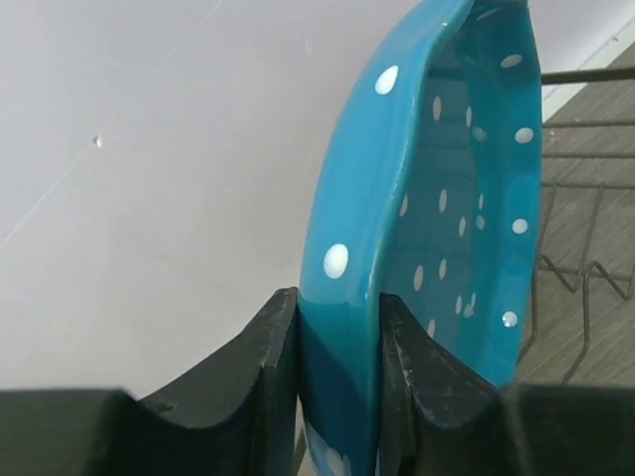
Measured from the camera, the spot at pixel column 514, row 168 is 25.4cm away.
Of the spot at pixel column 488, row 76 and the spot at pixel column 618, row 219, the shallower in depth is the spot at pixel column 488, row 76.
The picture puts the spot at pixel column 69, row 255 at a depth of 38.9cm.
